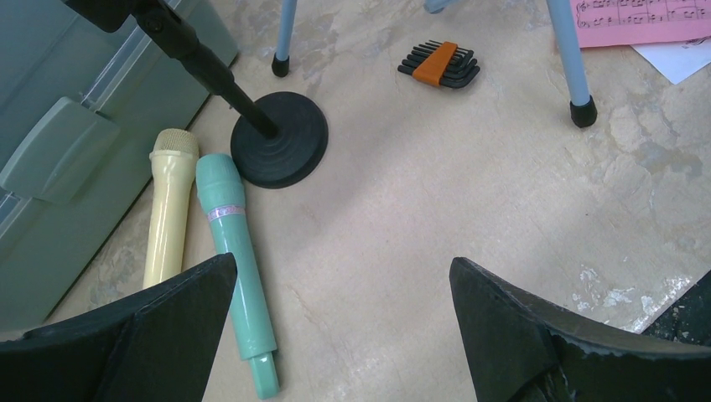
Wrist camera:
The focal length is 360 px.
How far into the scene is the tan microphone, counting from the camera?
Options: 37 cm | 59 cm
=> 37 cm
How far into the scene is the round-base holder at column 275, row 161, counting from the camera?
Options: 71 cm | 37 cm
=> 37 cm
How far into the scene is the pink sheet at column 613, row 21, counting from the camera?
Options: 18 cm | 34 cm
=> 34 cm
How far to the side of the end effector does the pink sheet lie?
Options: right 25 cm | left 25 cm
=> right 25 cm
The round-base holder at column 275, row 161 sideways from the fingers: how far?
Options: right 8 cm | left 8 cm
=> left 8 cm
